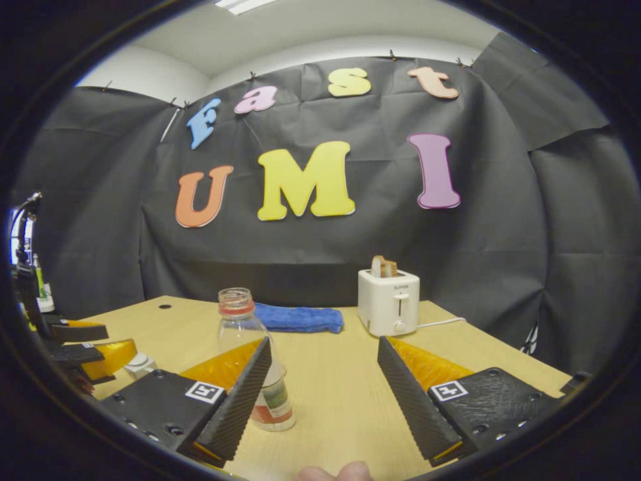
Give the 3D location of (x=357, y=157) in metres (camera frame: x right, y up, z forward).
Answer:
(0.135, 0.347, 0.733)

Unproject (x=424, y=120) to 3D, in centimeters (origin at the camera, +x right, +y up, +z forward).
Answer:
(40.9, 54.4, 65.1)

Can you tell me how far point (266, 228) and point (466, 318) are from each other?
0.810 meters

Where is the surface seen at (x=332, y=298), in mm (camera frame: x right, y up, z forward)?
(44, -234, 740)

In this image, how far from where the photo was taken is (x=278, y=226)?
77.8 centimetres

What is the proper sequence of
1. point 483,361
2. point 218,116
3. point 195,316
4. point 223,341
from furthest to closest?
point 218,116 → point 195,316 → point 483,361 → point 223,341

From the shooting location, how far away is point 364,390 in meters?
0.265

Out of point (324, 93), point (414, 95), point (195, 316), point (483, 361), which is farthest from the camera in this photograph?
point (324, 93)

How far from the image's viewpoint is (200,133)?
103.4 cm

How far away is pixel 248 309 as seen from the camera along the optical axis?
160 mm

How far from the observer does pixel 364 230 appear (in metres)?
0.691

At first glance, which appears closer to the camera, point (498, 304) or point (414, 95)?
point (498, 304)

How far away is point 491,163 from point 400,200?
395 millimetres

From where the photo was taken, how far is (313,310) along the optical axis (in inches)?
26.01

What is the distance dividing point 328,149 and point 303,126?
213mm

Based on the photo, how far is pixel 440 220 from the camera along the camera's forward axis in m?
0.600

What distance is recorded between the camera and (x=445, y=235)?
60.0cm

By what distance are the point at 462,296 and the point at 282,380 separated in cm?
65.0

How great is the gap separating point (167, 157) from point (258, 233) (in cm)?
102.6

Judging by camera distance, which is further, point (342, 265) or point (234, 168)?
point (234, 168)

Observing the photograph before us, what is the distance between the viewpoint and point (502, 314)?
1.514 feet

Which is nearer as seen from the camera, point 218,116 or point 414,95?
point 414,95

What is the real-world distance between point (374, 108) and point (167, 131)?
1.519 meters
